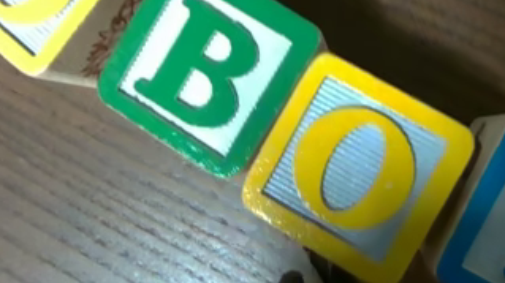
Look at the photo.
**Check whether the block at (361, 162) measures more than 7 cm from side to side. (yes/no)**
No

**What's the 3D distance the cube at (217, 49) to the block at (361, 162), in centimeters? No need to be exact.**
3 cm

